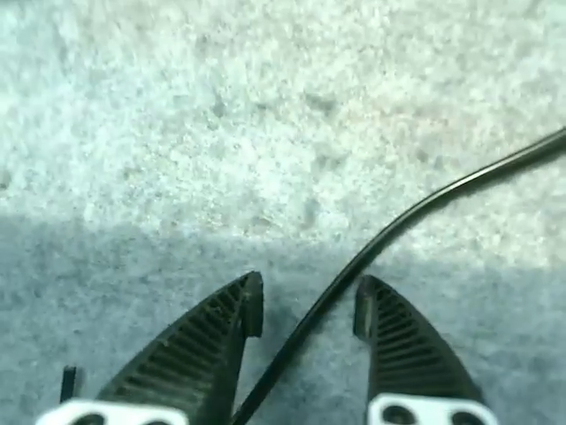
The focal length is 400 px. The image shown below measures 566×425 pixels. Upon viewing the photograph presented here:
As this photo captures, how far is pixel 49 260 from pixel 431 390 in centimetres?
16.8

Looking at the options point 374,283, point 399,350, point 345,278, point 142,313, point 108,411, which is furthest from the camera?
point 142,313

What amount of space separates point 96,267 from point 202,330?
9.6 cm

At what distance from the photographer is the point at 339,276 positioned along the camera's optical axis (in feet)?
0.473

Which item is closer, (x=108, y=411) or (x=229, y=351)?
(x=108, y=411)

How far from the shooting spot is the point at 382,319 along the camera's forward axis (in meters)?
0.106

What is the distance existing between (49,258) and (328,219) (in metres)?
0.127

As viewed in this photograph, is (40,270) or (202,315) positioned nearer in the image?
(202,315)

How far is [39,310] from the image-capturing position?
0.597ft

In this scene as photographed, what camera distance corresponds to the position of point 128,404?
79 millimetres

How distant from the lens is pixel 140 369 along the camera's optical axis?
0.087 meters

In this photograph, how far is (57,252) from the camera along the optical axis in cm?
17.8

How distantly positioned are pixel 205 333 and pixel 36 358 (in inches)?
5.28

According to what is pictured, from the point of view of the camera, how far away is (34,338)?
7.23 inches

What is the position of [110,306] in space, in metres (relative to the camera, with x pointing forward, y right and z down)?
(0.173, -0.079, 0.040)

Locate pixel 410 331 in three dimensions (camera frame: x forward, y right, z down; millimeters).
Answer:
(100, 29, 30)

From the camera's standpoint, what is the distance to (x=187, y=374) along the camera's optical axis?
0.285ft
